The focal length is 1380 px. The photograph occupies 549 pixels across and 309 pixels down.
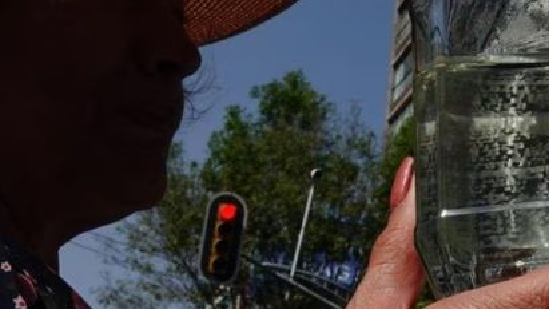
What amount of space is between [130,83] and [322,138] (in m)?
23.8

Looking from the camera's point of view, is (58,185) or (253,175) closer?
(58,185)

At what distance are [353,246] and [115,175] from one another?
23153 mm

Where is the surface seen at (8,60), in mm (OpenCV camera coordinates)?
(-321, -113, 1652)

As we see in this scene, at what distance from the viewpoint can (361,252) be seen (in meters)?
24.8

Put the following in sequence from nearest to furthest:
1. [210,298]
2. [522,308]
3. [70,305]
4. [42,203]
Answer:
[522,308]
[70,305]
[42,203]
[210,298]

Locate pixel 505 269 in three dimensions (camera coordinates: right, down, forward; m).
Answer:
(0.16, 0.08, 0.94)

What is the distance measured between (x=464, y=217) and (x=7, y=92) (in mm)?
829

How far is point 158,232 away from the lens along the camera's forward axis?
24.8 m

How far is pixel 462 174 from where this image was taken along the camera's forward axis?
0.95 meters

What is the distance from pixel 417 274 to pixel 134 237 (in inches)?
943

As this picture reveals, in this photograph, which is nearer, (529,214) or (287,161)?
(529,214)

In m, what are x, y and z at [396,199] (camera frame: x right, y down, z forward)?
(0.11, 0.04, 1.22)

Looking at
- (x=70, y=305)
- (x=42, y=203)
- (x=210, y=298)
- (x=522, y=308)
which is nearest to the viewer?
(x=522, y=308)

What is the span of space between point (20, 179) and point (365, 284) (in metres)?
0.63

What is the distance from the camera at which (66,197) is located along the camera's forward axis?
65.2 inches

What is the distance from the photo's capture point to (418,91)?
3.36ft

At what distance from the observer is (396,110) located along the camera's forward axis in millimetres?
40218

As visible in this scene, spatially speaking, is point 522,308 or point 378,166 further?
point 378,166

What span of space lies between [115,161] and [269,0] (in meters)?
0.92

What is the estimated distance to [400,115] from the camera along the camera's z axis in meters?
39.8

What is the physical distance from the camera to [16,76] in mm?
1640

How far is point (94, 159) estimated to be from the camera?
1.66m
